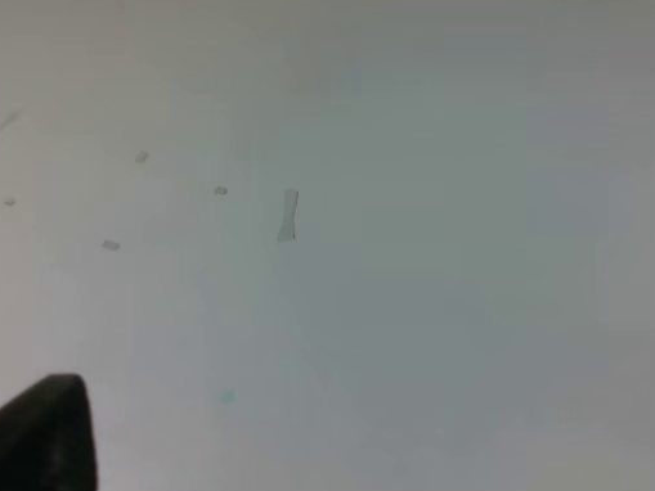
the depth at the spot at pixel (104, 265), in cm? The depth is 47.2 centimeters.
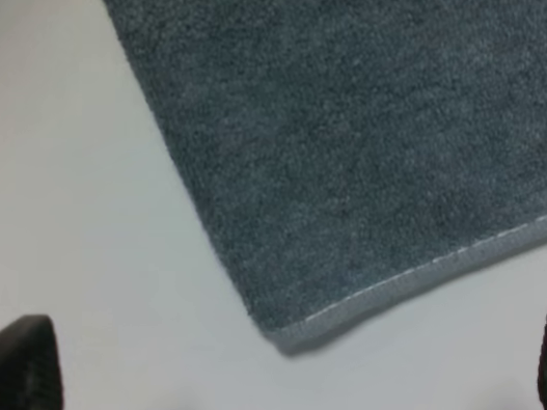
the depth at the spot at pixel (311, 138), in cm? The depth is 18.5 centimeters.
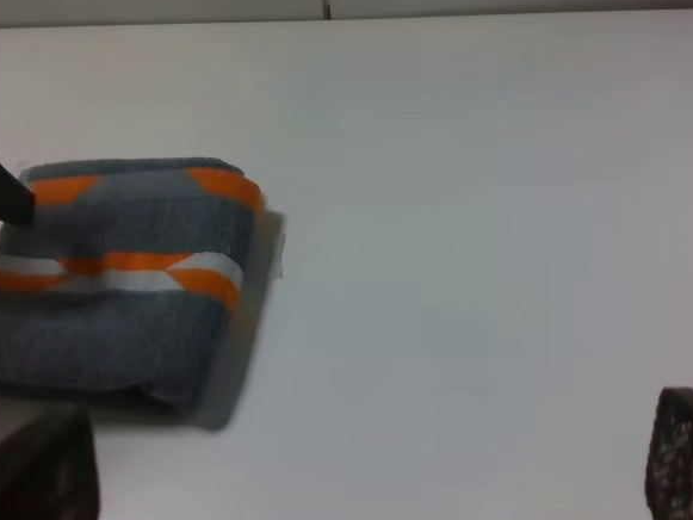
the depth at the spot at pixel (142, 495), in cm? The depth is 38.8 centimeters.
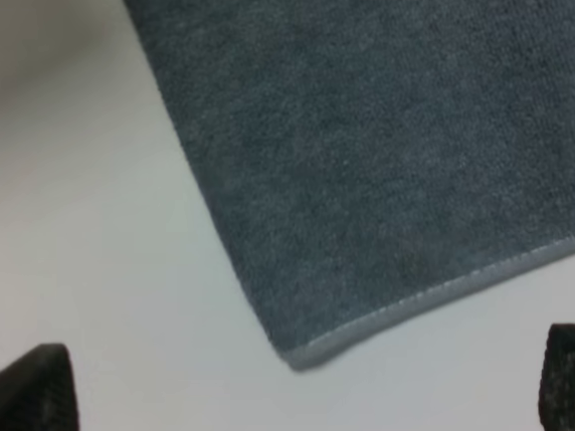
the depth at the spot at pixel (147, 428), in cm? The depth is 27.1 centimeters.
